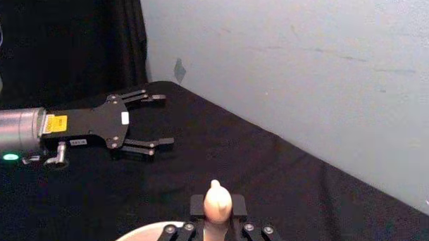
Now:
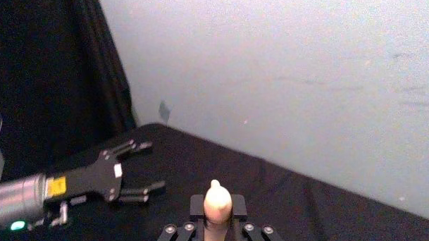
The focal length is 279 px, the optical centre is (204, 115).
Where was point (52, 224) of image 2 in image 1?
[47, 162]
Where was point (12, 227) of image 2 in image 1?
[4, 158]
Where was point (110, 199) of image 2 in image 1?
[113, 146]
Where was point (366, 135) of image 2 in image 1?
[403, 127]
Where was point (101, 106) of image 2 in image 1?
[115, 55]
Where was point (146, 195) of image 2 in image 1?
[152, 149]
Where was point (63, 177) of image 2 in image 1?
[65, 116]
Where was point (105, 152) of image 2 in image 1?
[113, 97]
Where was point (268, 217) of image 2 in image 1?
[276, 196]
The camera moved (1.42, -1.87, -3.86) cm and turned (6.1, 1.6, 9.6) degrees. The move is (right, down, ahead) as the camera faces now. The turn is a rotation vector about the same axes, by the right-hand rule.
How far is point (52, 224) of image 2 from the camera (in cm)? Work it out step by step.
Match in image 1: (47, 162)
Lens distortion: small
With the camera's turn undone = (47, 162) rotated by (-6.1, -1.6, -9.6) degrees = (45, 222)
Parallax in x = 45 − 52 = -7 px, too small to triangulate
Estimated depth ≈ 32.9 cm
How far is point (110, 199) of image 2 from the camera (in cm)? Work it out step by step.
Match in image 1: (113, 146)
Lens distortion: small
With the camera's turn undone = (113, 146) rotated by (-6.1, -1.6, -9.6) degrees = (112, 193)
Parallax in y = 193 − 199 = -6 px, too small to triangulate
Estimated depth ≈ 33.7 cm
